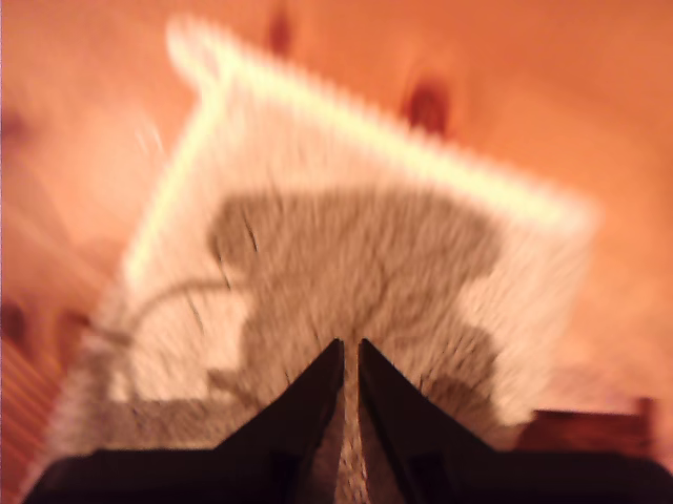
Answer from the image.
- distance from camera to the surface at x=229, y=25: 188 mm
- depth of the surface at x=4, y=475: 186 mm
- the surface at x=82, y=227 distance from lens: 193 mm
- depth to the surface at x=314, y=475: 85 mm
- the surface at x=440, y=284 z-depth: 159 mm
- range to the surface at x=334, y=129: 173 mm
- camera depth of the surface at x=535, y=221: 154 mm
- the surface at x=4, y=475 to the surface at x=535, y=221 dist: 219 mm
